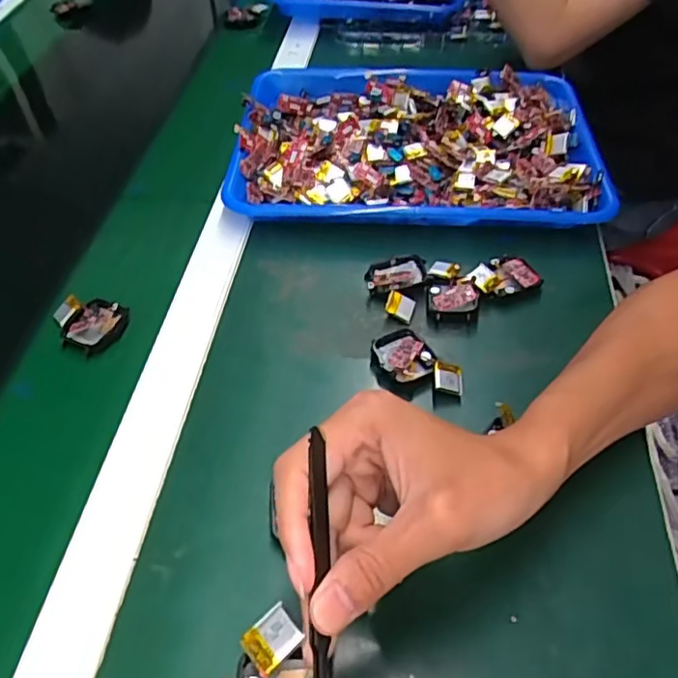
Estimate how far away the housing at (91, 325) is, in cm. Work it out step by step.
Edge pixels: (53, 319), (129, 319)
Real size ≈ 5.8 cm
Size in pixels = 129 - 53 = 76 px
Focal length ≈ 620 px
Distance from the camera = focal length * real size / size in pixels = 620 * 5.8 / 76 = 47.3 cm
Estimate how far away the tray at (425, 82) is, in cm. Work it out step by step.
Edge pixels: (221, 186), (617, 196)
Real size ≈ 38.5 cm
Size in pixels = sqrt((617 - 221)^2 + (196 - 186)^2) = 396 px
Distance from the camera = focal length * real size / size in pixels = 620 * 38.5 / 396 = 60.3 cm
